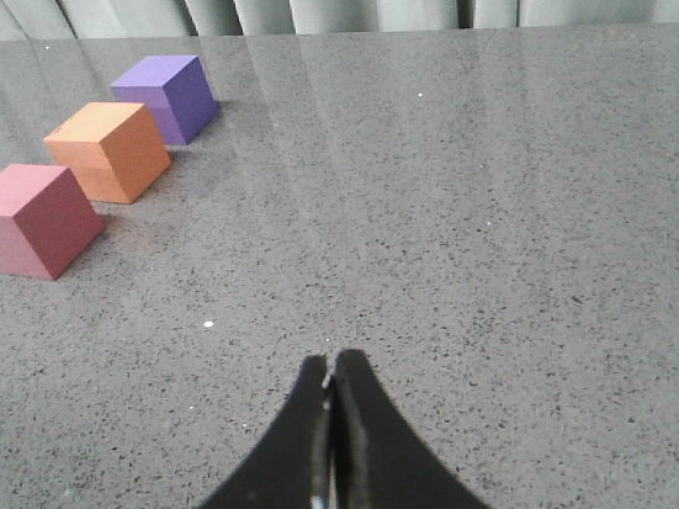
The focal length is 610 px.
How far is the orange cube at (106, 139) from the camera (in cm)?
50.8
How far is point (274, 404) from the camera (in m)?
0.317
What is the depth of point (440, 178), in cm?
44.1
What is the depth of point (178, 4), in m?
0.785
